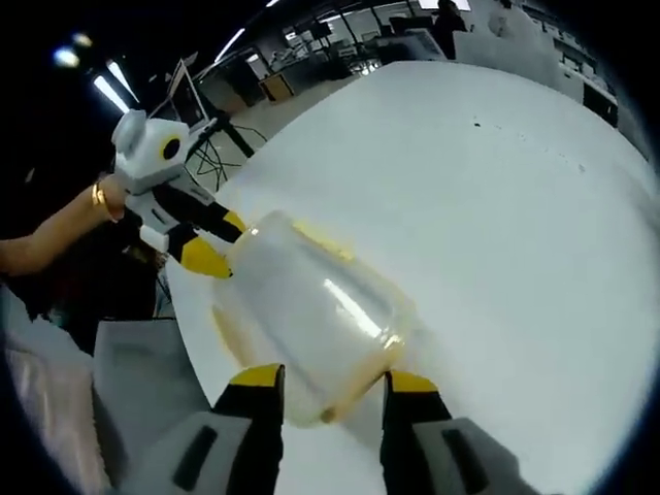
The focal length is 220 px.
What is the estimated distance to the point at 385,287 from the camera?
196 millimetres

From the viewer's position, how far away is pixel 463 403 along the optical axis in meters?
0.121

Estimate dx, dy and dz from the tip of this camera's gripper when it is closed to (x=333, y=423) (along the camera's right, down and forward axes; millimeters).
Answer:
(-9, 88, 29)

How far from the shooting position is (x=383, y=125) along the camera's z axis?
34.1 cm

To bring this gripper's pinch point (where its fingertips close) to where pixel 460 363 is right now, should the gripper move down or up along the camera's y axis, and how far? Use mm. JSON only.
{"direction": "down", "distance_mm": 25}

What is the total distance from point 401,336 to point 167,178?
0.284m

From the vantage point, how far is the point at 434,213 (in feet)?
0.696

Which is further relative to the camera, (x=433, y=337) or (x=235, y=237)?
(x=235, y=237)

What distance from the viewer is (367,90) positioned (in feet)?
1.581

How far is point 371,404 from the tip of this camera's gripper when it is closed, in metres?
0.073

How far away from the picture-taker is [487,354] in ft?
0.430

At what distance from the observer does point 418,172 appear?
24.9 cm

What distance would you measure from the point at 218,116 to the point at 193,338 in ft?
1.887

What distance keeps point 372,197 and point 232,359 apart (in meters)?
0.269

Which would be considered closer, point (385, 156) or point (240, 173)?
point (385, 156)

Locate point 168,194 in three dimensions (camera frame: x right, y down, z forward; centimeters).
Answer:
(-18.1, -7.7, 18.4)

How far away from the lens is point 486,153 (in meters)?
0.216

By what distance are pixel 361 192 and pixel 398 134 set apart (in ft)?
0.486

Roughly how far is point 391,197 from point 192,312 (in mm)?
362

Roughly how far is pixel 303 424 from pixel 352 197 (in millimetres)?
269

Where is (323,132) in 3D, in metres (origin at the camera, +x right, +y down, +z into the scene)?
(-0.017, -0.290, 0.418)

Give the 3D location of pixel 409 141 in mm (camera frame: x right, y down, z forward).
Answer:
(124, -191, 286)

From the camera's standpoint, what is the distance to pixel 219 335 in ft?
0.860

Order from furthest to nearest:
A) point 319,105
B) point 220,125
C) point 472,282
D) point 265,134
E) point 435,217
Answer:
point 265,134, point 319,105, point 220,125, point 435,217, point 472,282

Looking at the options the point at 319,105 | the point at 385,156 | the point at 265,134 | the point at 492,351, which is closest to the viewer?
the point at 492,351

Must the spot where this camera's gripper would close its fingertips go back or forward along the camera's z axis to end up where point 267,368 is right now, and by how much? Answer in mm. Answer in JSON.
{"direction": "back", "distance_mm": 28}

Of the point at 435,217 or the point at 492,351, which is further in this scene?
the point at 435,217
